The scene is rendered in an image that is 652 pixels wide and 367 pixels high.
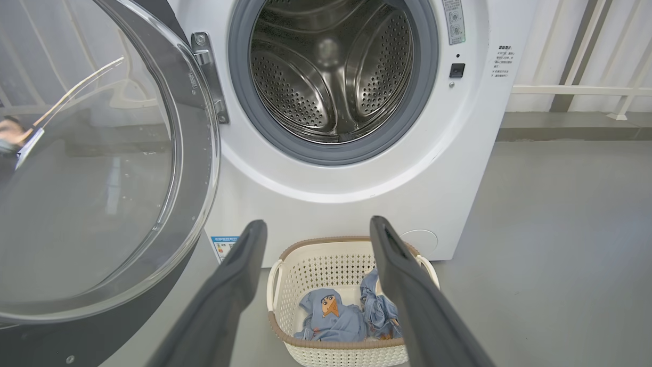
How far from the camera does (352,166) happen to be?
0.51 metres

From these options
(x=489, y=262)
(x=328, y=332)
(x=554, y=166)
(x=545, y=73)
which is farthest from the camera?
(x=545, y=73)

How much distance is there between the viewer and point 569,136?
1204 mm

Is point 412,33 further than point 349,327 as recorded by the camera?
No

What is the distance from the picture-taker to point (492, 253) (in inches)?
26.56

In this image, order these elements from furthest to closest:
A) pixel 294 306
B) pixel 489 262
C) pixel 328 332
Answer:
1. pixel 489 262
2. pixel 294 306
3. pixel 328 332

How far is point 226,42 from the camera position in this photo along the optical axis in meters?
0.36

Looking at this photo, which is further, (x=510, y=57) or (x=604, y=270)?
(x=604, y=270)

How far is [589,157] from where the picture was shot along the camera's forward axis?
3.427ft

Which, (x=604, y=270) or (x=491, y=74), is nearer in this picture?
(x=491, y=74)

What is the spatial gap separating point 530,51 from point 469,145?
1112 mm

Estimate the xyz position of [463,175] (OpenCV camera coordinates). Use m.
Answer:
(0.262, -0.015, 0.500)

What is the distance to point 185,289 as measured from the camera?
0.61m

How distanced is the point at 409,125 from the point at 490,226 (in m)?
0.50

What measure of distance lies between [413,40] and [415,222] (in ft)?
1.18

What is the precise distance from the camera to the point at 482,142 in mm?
459

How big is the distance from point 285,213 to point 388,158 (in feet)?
0.76

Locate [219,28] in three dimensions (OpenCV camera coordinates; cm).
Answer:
(-14.5, -21.2, 35.1)

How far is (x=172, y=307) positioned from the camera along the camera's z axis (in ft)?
1.90

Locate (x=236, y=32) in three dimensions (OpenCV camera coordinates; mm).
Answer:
(-124, -209, 358)

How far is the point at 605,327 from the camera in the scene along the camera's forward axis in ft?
1.65

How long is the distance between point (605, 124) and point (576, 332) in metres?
1.21

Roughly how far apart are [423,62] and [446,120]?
11.2cm
